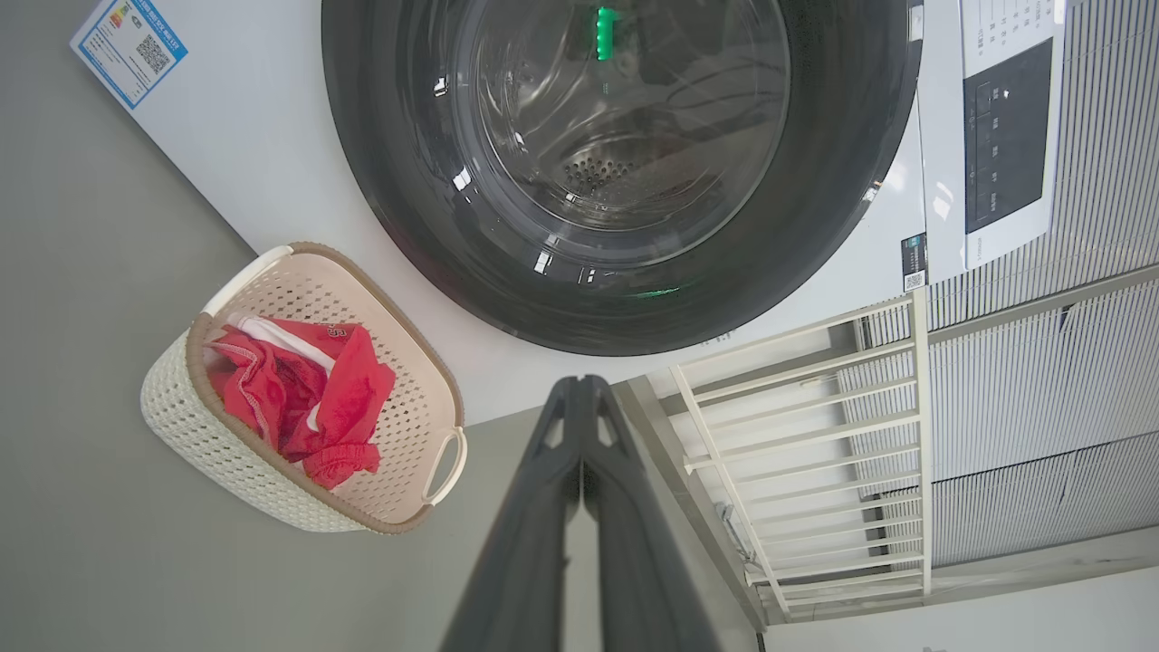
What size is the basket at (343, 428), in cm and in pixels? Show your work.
Actual span ≈ 28.9 cm
Endpoints: (206, 306), (431, 507)
Apparent span = √((431 - 206)² + (507 - 306)²) = 302 px
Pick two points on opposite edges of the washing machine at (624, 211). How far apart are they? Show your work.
Actual span ≈ 88.6 cm
Endpoints: (218, 211), (1048, 211)
Apparent span = 1048 - 218 = 830 px
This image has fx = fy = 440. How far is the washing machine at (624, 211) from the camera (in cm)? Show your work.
Depth = focal length × actual span / apparent span = 440 × 88.6 / 830 = 47.0 cm
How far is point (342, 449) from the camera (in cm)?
37.0
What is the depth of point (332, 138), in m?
0.421
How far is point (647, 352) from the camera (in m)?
0.497
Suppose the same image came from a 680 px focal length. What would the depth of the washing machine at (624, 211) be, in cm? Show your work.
Depth = focal length × actual span / apparent span = 680 × 88.6 / 830 = 72.6 cm
